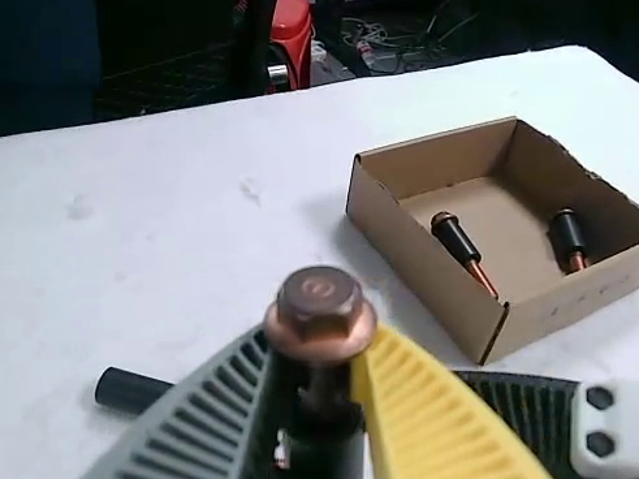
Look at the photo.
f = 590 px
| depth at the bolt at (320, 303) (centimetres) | 11 |
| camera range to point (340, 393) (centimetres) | 11 |
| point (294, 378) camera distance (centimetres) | 11 |
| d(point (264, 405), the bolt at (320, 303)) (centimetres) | 2 |
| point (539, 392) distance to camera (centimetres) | 13 |
